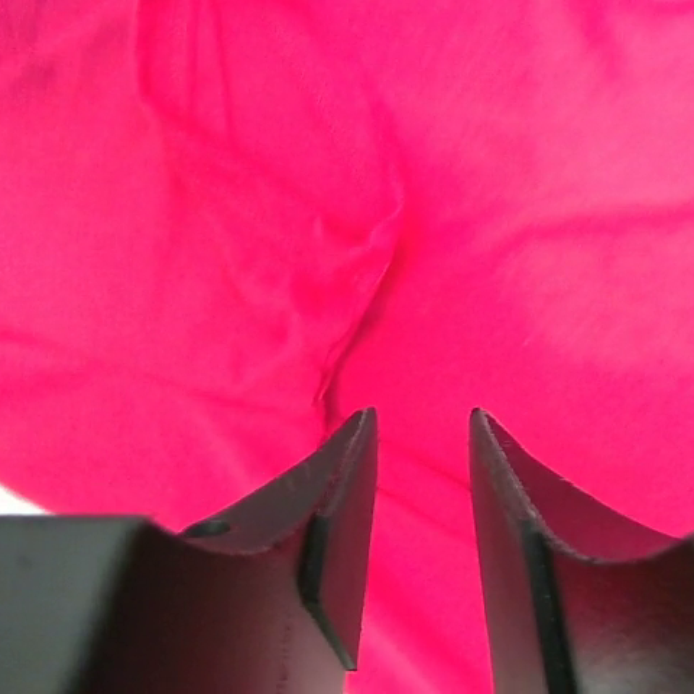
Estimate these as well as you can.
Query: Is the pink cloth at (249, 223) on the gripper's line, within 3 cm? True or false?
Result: false
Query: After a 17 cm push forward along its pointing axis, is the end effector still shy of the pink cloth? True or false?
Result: false
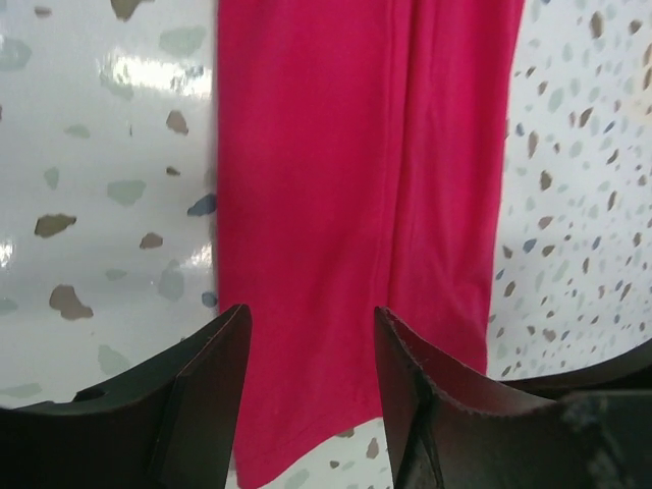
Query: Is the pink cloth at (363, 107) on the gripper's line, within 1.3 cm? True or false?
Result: false
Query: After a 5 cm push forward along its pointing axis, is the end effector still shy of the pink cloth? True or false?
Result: true
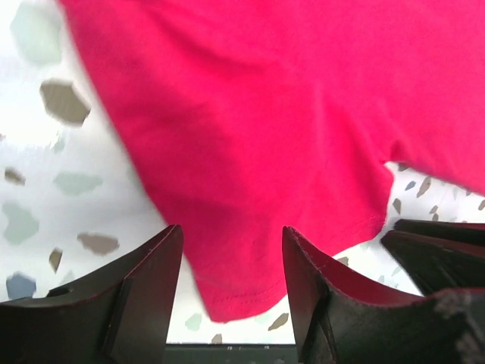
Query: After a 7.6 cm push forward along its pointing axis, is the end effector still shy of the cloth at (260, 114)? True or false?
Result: false
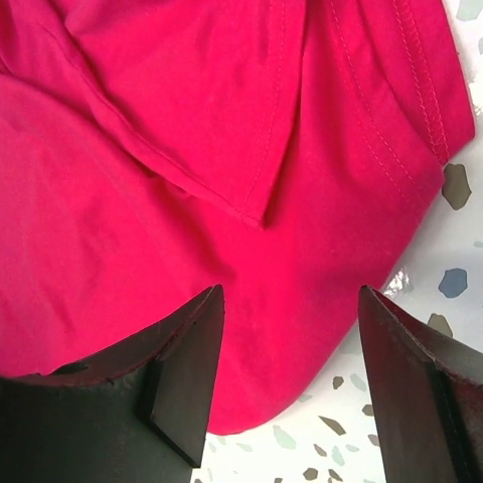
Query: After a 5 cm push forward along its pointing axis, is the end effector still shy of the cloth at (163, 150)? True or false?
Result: true
